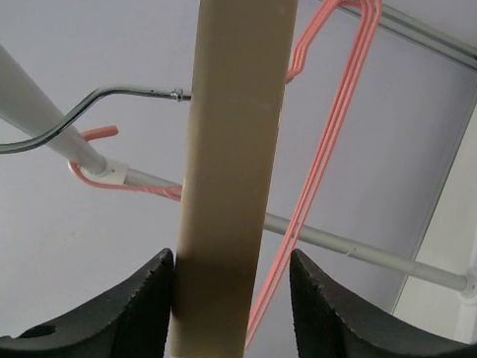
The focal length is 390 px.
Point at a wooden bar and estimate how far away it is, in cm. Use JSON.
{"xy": [248, 1], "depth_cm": 10.5}
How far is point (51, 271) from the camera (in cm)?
71.0
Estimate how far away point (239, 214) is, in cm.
12.0
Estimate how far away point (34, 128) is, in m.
0.177
